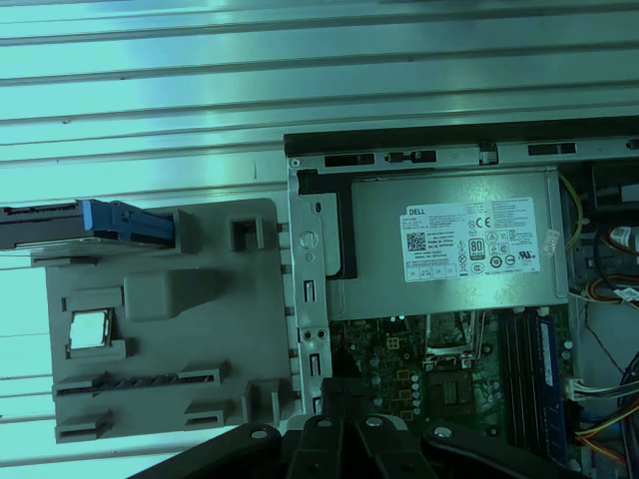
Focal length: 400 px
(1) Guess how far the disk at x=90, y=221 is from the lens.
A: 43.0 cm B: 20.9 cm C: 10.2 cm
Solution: B: 20.9 cm
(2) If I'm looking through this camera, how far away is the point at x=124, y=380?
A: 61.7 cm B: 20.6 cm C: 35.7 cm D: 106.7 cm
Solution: C: 35.7 cm
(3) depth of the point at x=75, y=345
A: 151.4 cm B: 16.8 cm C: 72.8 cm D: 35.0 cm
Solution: D: 35.0 cm
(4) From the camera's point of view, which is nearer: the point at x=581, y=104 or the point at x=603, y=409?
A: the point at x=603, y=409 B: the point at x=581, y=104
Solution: A: the point at x=603, y=409
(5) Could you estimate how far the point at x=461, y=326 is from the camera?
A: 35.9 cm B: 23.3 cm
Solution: A: 35.9 cm
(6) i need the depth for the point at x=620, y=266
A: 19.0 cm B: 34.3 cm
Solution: B: 34.3 cm
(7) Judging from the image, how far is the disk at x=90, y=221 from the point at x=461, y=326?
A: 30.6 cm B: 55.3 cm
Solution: A: 30.6 cm
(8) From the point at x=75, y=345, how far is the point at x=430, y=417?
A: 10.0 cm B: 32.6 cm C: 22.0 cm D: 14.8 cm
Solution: B: 32.6 cm
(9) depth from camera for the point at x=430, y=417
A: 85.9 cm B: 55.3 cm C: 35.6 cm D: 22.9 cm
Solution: C: 35.6 cm
